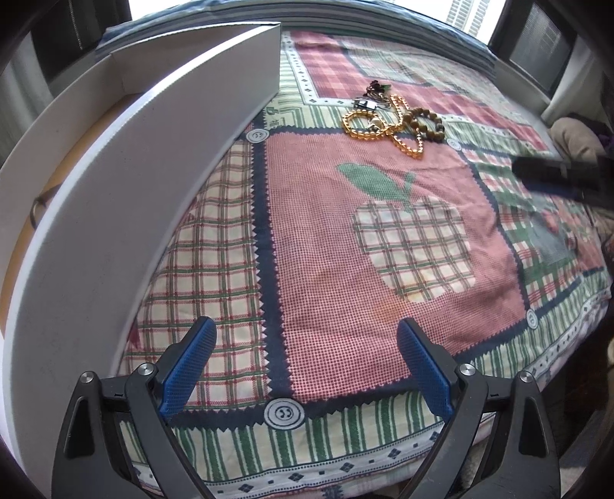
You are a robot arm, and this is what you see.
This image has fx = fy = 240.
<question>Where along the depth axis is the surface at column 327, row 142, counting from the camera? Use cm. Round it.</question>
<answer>~22 cm</answer>
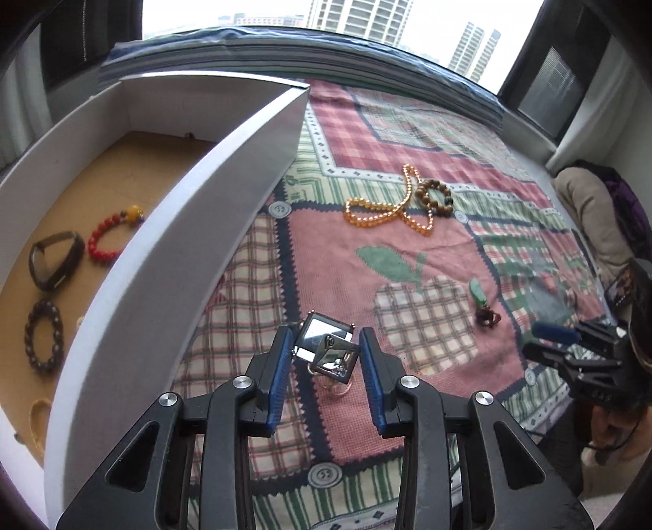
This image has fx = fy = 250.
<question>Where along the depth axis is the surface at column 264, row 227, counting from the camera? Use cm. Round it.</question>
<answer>~23 cm</answer>
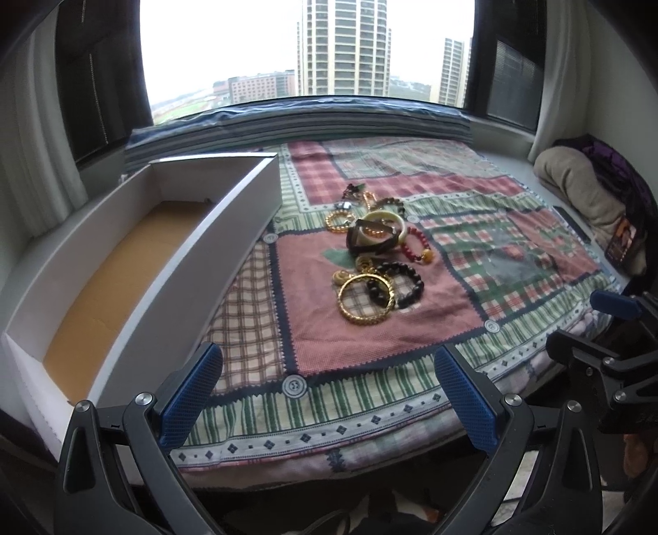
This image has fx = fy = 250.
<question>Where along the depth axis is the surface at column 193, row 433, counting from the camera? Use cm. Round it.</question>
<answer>~18 cm</answer>
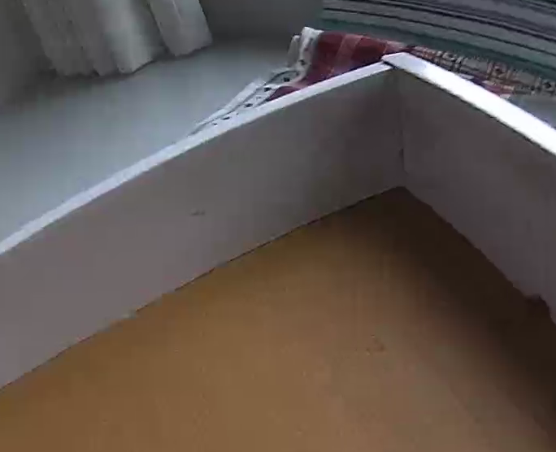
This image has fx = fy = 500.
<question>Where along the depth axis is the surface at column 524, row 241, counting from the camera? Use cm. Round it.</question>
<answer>~26 cm</answer>
